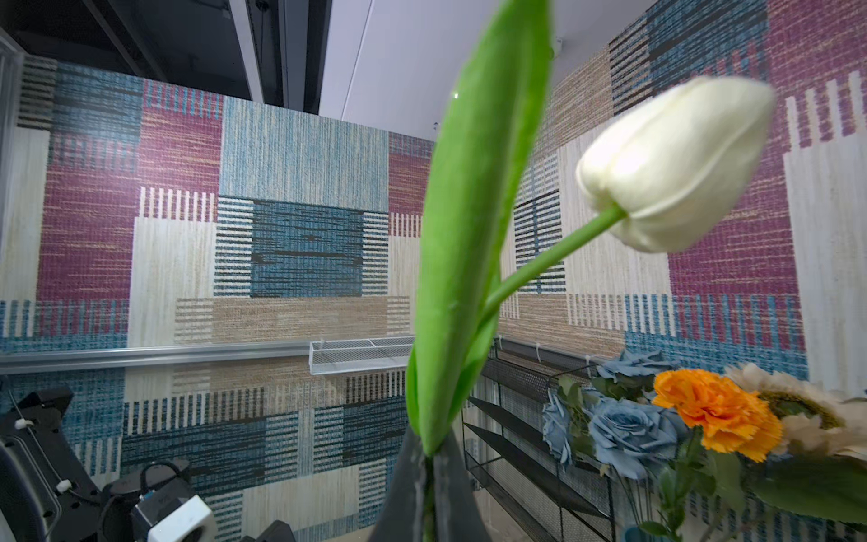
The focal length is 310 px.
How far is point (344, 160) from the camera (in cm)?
80.1
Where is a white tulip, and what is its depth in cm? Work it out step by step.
Location: (670, 164)
Endpoints: (638, 105), (733, 205)
Size in pixels = sqrt((733 - 638)^2 + (205 - 105)^2) = 138 px
Actual size ≈ 3.5 cm
Depth = focal length * actual size / size in pixels = 310 * 3.5 / 138 = 7.9 cm
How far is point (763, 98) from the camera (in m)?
0.073
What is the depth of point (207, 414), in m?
0.656
